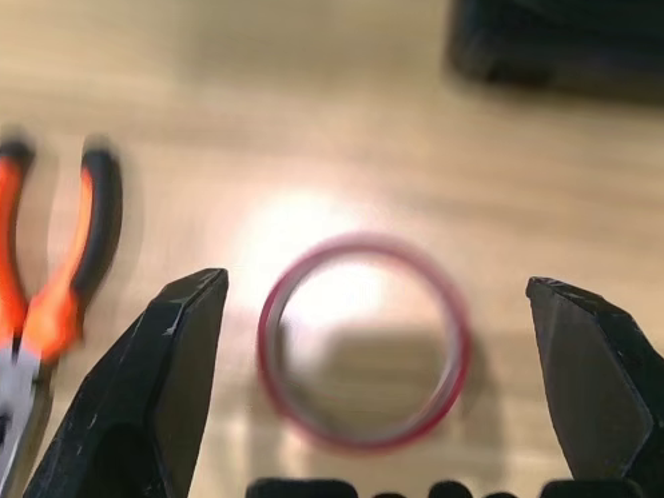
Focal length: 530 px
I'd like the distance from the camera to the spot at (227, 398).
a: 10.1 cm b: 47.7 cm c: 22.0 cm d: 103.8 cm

c

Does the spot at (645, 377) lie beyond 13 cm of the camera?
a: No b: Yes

a

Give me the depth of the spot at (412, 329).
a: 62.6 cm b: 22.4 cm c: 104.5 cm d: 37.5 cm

b

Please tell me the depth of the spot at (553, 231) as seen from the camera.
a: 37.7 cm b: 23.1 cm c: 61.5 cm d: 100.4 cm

b

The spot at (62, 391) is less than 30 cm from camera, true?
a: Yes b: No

a

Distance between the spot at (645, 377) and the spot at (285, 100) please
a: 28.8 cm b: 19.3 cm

b

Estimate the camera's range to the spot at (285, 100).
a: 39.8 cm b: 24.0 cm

b

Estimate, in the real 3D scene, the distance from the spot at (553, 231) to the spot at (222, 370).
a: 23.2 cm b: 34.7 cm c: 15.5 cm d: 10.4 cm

c

